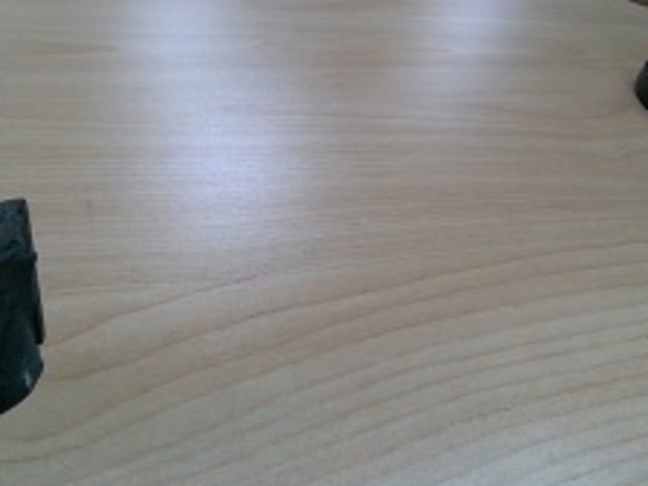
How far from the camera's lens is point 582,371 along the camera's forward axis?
0.18 m

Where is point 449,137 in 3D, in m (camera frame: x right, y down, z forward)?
(0.052, -0.045, 0.266)

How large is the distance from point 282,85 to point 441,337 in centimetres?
14.4

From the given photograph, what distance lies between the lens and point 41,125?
215mm

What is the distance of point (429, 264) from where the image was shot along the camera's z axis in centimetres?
20.0

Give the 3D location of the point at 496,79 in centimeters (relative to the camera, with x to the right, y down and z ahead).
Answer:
(8.8, -8.4, 32.4)

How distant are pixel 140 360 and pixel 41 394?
2.3 centimetres

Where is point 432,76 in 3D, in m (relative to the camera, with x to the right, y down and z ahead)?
(0.053, -0.082, 0.311)

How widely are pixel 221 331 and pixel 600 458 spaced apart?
0.319ft

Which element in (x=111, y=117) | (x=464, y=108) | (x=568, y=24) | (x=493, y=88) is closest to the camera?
(x=111, y=117)

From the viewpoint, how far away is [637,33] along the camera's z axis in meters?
0.43

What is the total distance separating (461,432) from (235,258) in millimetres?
77

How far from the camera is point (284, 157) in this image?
0.753 feet

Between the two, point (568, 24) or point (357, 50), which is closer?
point (357, 50)

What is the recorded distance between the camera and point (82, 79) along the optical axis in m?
0.24

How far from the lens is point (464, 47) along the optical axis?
34.9 centimetres

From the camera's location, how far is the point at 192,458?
5.31 inches

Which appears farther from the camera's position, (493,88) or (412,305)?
(493,88)

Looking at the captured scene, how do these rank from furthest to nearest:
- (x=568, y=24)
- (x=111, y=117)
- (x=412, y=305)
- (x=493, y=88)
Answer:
(x=568, y=24)
(x=493, y=88)
(x=111, y=117)
(x=412, y=305)

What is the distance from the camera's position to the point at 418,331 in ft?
0.58

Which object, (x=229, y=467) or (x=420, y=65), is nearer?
(x=229, y=467)

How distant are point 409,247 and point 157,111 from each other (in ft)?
0.36

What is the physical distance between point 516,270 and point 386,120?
0.09 metres
